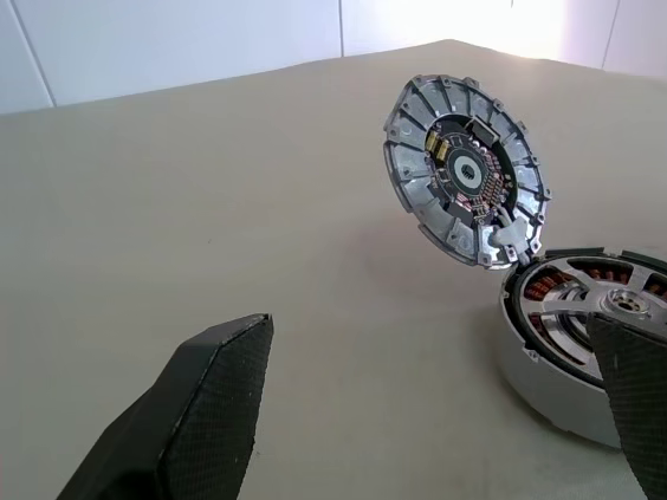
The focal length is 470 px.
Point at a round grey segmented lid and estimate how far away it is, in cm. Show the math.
Position in the image: (461, 162)
Edges: (425, 75), (503, 267)
Size in pixels = sqrt((503 - 425)^2 + (267 - 75)^2) = 207 px
True size: about 8.7 cm
Depth = focal length * true size / size in pixels = 470 * 8.7 / 207 = 19.8 cm
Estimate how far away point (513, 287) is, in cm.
19.4
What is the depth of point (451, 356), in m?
0.195
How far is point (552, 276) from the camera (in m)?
0.198
